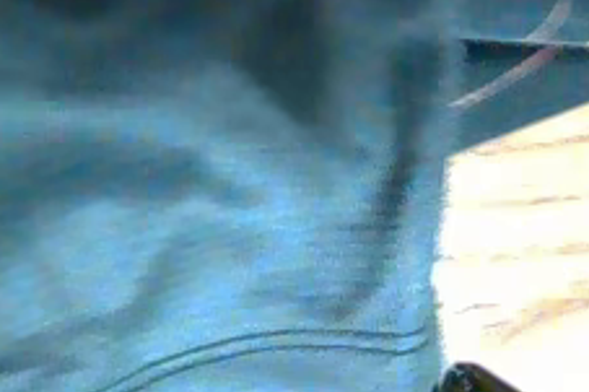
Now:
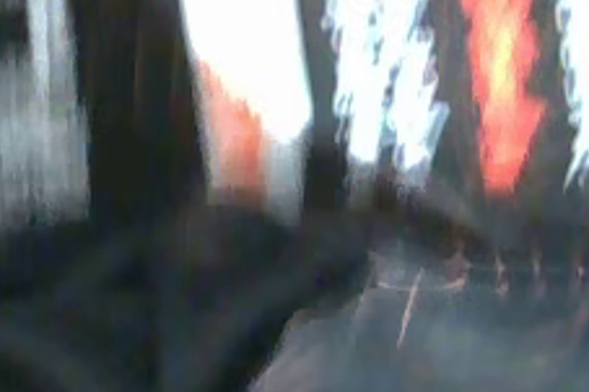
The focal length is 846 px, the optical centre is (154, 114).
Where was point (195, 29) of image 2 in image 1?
out of view
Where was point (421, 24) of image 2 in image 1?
out of view
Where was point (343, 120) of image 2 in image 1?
out of view
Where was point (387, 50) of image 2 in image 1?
out of view
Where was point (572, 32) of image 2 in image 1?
out of view
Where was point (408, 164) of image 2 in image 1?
out of view
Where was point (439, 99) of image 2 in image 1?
out of view
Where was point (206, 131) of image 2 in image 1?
out of view
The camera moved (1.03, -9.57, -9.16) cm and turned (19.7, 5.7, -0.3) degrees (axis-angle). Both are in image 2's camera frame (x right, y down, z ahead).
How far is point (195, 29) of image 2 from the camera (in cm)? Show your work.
Same point in image 1: out of view, so can't triangulate
Estimated depth: about 22.1 cm
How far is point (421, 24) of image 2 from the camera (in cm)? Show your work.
Same point in image 1: out of view, so can't triangulate
Estimated depth: about 23.8 cm
